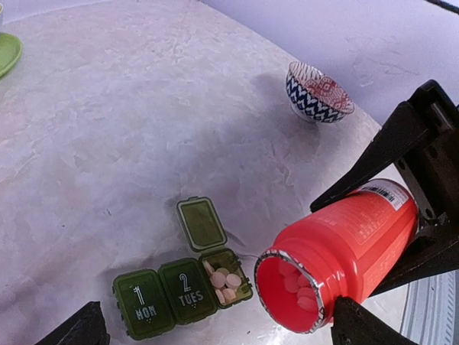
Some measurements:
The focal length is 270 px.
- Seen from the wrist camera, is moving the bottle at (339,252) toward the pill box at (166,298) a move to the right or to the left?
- left
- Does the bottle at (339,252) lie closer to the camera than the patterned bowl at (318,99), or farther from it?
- closer
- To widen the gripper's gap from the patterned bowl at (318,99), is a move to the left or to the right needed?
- left
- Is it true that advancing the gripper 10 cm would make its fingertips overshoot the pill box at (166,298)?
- yes
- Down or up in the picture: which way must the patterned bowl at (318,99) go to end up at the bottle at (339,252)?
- down
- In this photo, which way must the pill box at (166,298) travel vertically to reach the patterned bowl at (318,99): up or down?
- up
